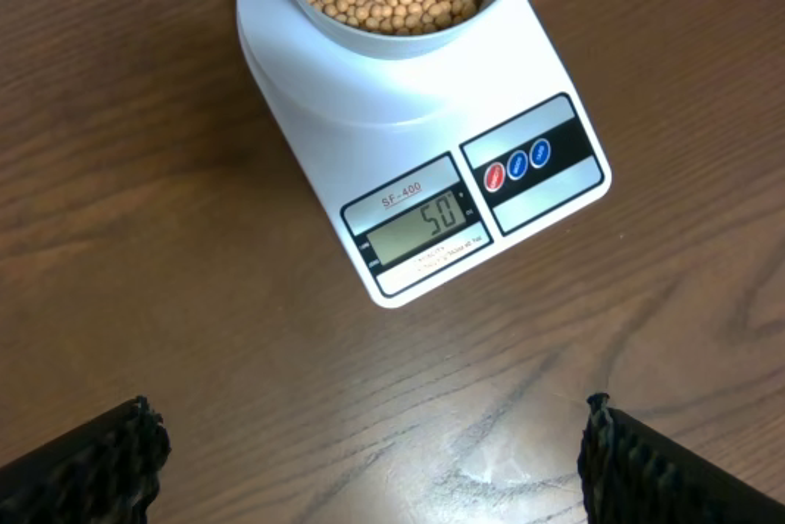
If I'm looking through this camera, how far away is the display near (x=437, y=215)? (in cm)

25.7 centimetres

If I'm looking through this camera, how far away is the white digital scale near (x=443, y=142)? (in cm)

25.4 centimetres

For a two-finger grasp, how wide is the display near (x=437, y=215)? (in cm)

1.9 centimetres

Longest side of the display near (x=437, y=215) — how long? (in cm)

5.1 centimetres

